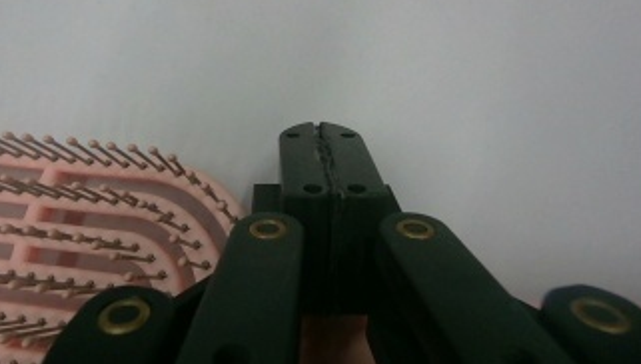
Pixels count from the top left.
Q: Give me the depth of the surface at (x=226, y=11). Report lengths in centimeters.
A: roughly 12.1 cm
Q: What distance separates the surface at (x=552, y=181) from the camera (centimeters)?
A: roughly 11.2 cm
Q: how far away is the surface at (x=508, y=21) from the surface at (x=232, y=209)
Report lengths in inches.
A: roughly 3.5 in
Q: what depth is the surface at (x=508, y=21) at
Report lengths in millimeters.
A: roughly 121 mm
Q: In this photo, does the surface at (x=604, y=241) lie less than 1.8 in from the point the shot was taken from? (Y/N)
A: N
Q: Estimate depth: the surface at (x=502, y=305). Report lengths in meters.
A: roughly 0.062 m
